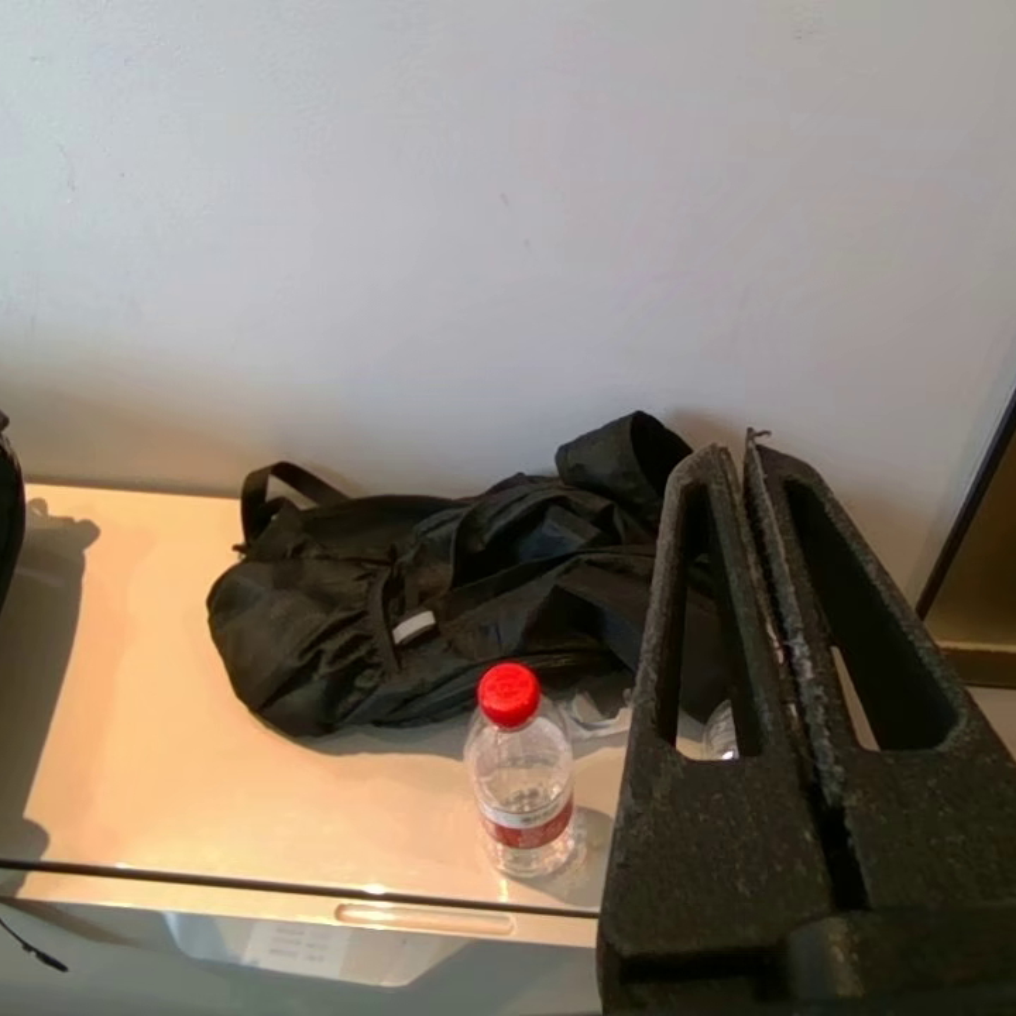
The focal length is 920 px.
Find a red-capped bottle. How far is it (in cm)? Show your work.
Position in the image: (518, 745)
Opposite edges: (473, 780), (572, 757)
Size in the image = sqrt((572 - 473)^2 + (780 - 757)^2) = 102 px
Real size ≈ 6.0 cm
Depth = focal length * real size / size in the image = 920 * 6.0 / 102 = 54.1 cm
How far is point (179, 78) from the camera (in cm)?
57.6
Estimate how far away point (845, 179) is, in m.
0.586
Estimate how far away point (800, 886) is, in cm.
7.2
